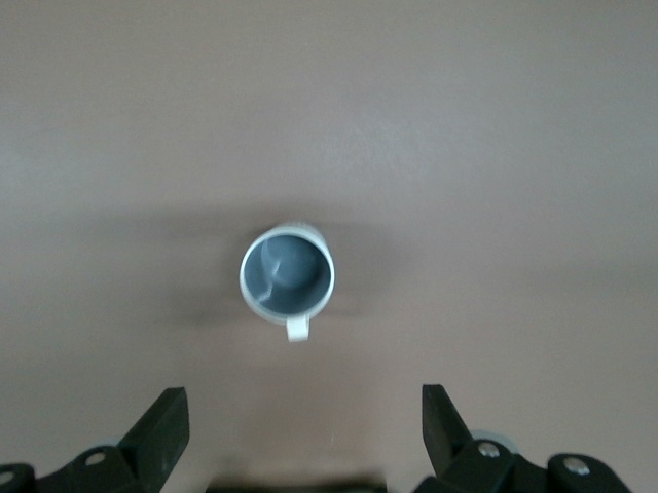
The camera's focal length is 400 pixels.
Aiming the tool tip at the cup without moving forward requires 3.6 centimeters to the left and 0.4 centimeters up.
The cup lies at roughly 43.8 centimeters from the camera.
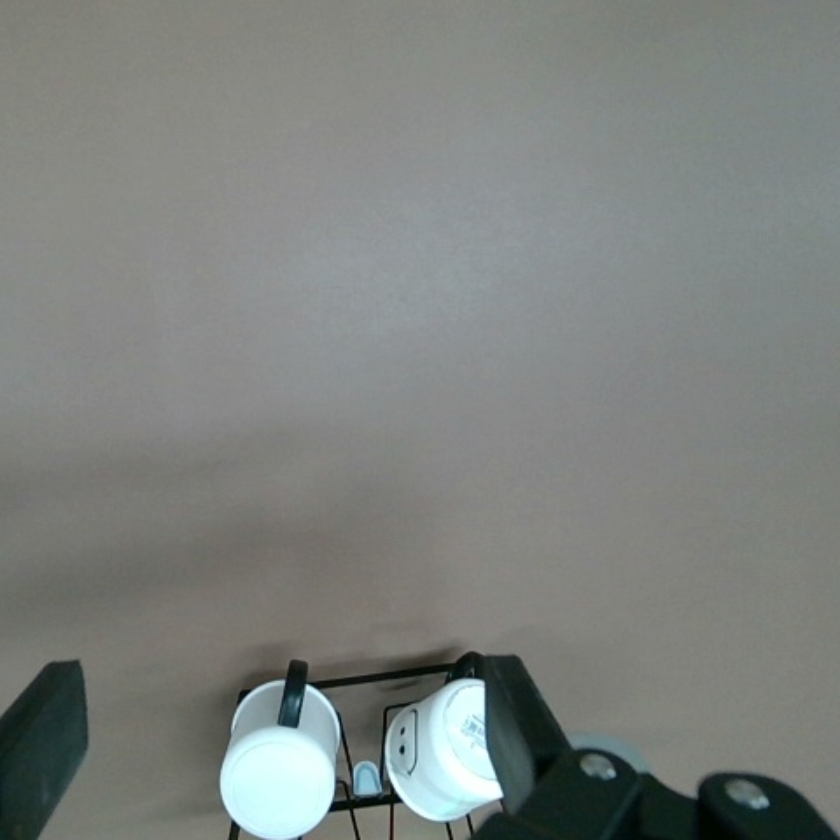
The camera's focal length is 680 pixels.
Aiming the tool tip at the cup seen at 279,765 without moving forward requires 2.5 centimeters to the left and 23.0 centimeters down.
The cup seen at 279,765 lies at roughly 49.5 centimeters from the camera.
